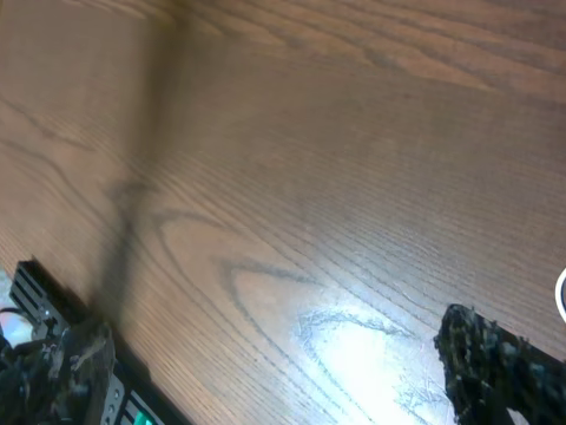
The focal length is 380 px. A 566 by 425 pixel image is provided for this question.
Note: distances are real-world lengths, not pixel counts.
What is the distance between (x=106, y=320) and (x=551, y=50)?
50.6 cm

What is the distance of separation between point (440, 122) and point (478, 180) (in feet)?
0.162

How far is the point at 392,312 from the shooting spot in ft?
0.952

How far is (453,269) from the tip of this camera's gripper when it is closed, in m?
0.214

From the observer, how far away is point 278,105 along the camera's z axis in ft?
1.158

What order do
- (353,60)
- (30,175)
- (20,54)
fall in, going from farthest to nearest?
(20,54), (30,175), (353,60)

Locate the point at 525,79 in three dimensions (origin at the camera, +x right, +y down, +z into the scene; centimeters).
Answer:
(15.8, -8.7, 25.5)

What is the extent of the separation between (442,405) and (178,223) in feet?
0.956

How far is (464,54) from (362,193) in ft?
0.395

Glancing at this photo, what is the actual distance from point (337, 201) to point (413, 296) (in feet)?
0.306

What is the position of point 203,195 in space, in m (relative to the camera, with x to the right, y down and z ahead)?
(-0.083, -0.018, 0.395)

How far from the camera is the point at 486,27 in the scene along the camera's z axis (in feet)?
0.880

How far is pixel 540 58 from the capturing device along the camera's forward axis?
0.825 feet

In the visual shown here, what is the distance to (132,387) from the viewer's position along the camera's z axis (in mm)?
405

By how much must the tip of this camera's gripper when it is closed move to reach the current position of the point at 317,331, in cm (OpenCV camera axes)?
(3.3, 6.4, 22.5)

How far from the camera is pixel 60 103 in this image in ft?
1.815

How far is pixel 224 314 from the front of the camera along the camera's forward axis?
37.1cm

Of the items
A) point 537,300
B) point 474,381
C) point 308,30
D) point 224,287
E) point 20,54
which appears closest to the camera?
point 474,381

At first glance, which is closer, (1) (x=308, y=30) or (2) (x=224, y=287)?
(1) (x=308, y=30)

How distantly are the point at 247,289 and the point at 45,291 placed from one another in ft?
1.081

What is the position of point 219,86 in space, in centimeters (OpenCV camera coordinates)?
(-6.5, -13.0, 39.2)

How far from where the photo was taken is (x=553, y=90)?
247mm

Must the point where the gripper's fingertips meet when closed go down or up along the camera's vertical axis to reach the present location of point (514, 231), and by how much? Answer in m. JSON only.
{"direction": "up", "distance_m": 0.022}

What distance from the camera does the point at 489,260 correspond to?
259 mm

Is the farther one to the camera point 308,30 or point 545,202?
point 308,30

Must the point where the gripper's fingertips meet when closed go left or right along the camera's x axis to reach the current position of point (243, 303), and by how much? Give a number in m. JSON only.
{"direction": "left", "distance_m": 0.033}

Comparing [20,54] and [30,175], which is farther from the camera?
[20,54]
